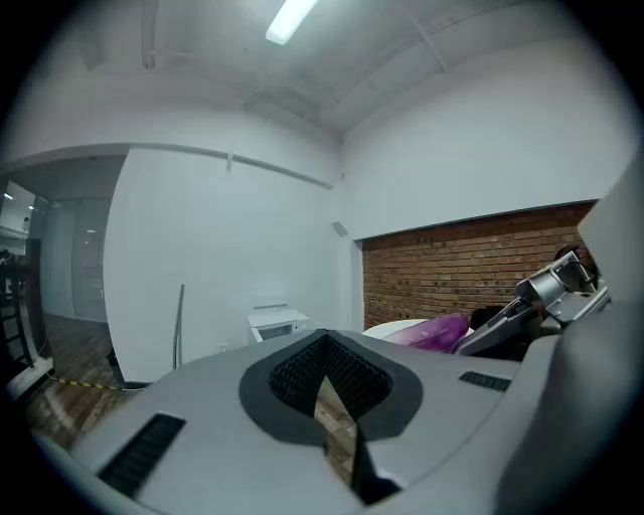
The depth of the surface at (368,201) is 1.64 meters.
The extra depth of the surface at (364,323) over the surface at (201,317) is 0.86 meters.
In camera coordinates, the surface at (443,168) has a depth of 1.00 meters.
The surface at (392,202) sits 1.41 meters from the camera.
